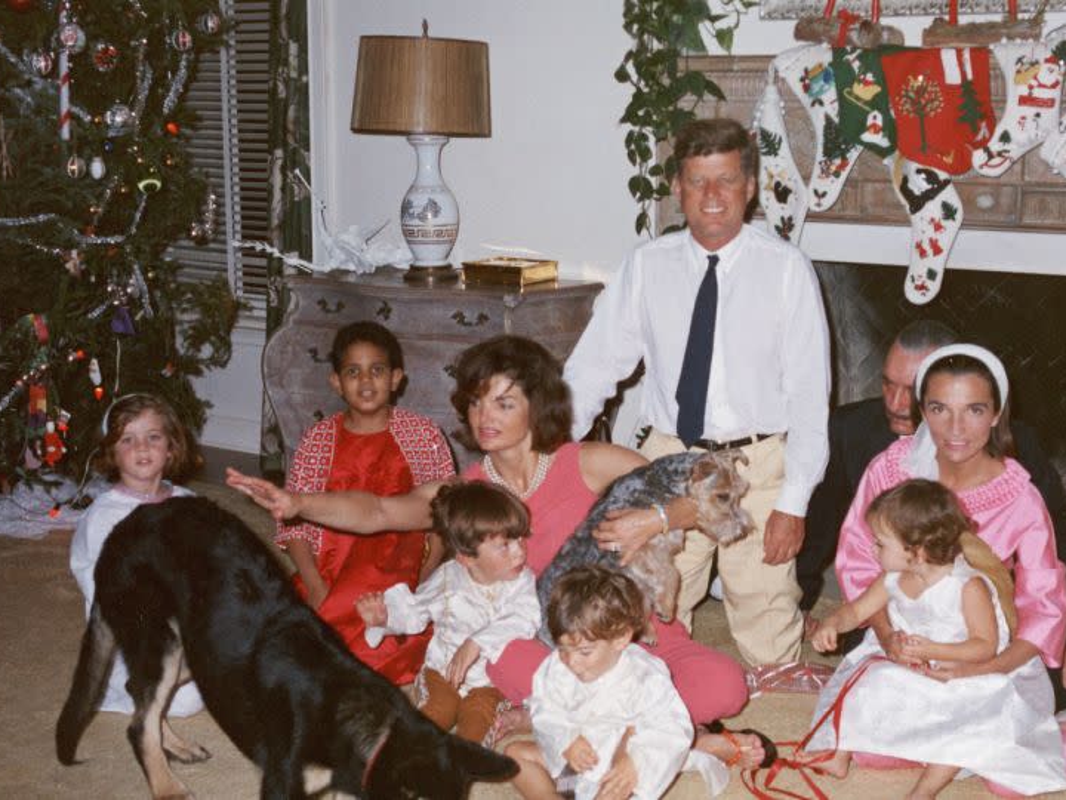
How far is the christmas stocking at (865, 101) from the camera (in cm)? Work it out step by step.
Opposite edges: (875, 48), (881, 156)
True span ≈ 35.5 cm
Span in the image = √((881 − 875)² + (156 − 48)²) = 108 px
Focal length ≈ 1350 px
Distance from the camera = focal length × true span ÷ span in the image = 1350 × 35.5 ÷ 108 = 443.8 cm
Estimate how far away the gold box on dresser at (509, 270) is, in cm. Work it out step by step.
Opposite edges: (461, 272), (558, 272)
True span ≈ 35.5 cm
Span in the image = 558 − 461 = 97 px
Distance from the camera = focal length × true span ÷ span in the image = 1350 × 35.5 ÷ 97 = 494.1 cm
